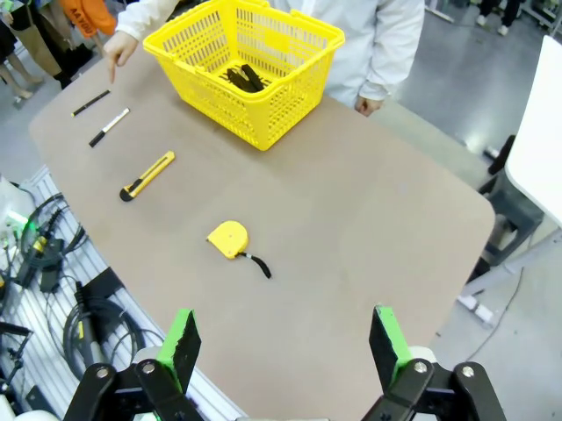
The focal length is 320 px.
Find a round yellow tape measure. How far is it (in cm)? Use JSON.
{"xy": [227, 239], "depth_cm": 53.3}
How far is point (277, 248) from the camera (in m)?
0.546
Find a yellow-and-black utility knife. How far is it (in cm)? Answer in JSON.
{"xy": [147, 174], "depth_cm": 61.6}
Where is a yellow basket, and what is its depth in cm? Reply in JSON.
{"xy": [241, 66], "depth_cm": 70.6}
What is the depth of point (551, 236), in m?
0.702
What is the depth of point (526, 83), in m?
2.058
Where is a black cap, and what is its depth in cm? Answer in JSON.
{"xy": [98, 139], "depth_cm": 68.2}
